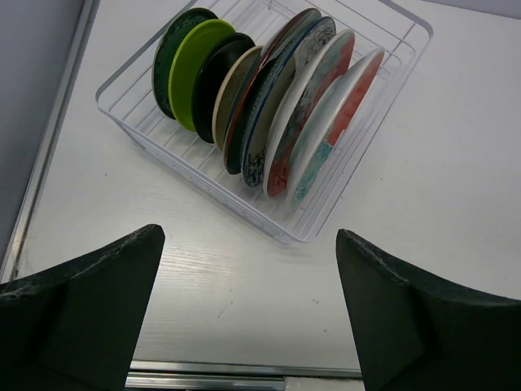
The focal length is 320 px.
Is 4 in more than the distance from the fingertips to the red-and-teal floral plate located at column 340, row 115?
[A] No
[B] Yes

A

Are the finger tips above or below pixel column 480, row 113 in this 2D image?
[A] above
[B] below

B

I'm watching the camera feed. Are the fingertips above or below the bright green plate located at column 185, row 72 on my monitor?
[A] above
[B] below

B

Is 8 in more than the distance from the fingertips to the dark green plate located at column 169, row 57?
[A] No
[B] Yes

A

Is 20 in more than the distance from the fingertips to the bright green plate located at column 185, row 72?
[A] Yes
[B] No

A

